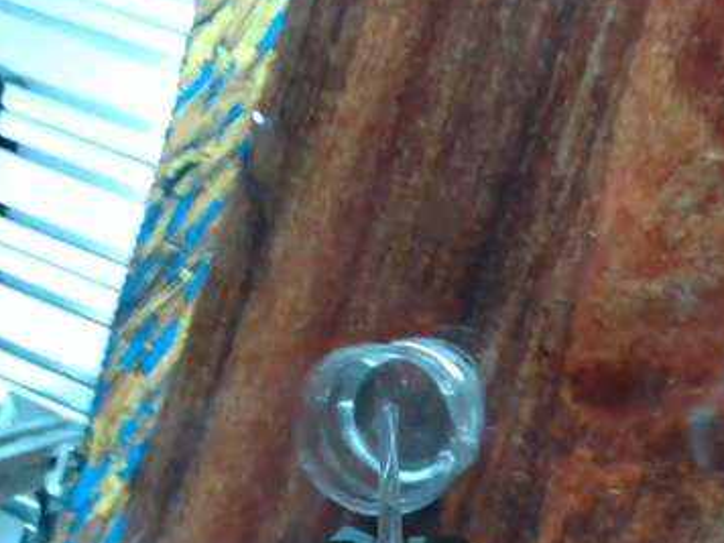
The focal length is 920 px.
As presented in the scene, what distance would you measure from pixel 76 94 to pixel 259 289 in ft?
0.56

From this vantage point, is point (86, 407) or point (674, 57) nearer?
point (674, 57)

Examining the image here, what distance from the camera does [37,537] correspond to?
0.58 meters

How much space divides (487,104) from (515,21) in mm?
47

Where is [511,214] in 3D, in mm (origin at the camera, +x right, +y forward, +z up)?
(83, 508, 32)

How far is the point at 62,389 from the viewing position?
1.916 feet

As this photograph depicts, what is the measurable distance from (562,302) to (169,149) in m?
0.25

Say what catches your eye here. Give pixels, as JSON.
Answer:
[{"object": "thin glass rod", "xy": [389, 474]}]

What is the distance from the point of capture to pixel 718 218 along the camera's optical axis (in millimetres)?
478

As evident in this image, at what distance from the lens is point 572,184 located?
0.50 m

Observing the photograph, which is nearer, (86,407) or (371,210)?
(371,210)

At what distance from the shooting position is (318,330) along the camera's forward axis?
0.54 metres

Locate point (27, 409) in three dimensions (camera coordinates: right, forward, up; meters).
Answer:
(-0.208, 0.578, -0.086)

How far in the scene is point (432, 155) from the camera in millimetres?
520

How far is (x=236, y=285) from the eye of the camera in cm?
55.2

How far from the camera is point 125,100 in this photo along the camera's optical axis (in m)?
0.57

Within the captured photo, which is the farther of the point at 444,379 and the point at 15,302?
the point at 15,302

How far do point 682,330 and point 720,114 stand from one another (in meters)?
0.11
